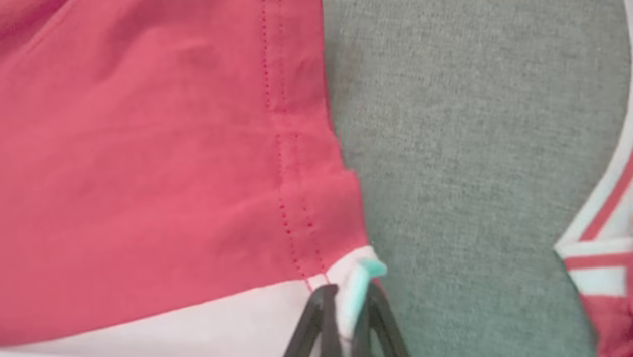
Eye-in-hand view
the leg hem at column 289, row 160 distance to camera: 156 mm.
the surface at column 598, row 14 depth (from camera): 170 mm.
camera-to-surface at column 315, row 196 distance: 140 mm.
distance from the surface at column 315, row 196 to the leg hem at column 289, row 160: 21 mm.
